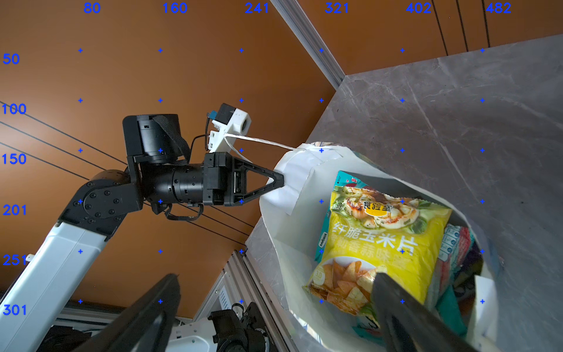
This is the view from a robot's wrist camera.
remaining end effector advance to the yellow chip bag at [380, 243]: 4 inches.
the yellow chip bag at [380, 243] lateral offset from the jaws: Right 5 inches.
